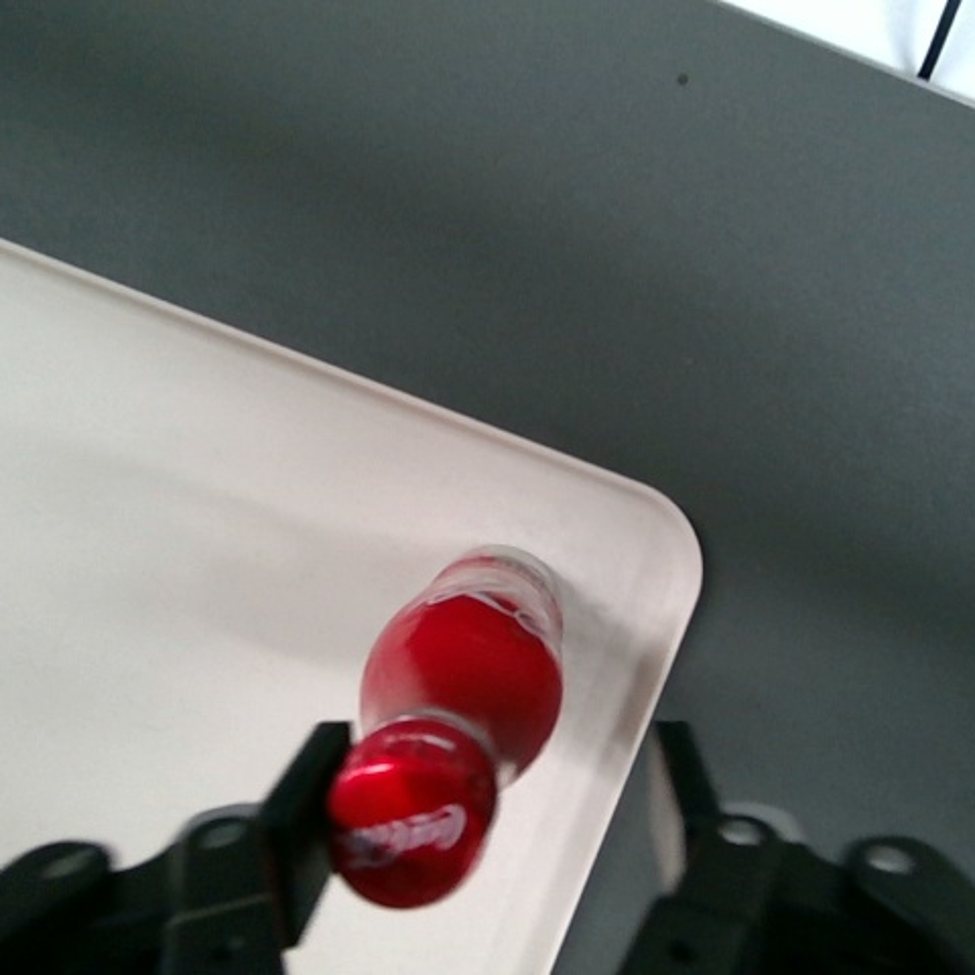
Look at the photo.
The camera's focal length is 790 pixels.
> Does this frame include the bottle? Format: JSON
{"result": true}
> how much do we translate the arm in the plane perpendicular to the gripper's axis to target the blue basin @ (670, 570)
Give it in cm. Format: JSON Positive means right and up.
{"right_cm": null, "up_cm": null}
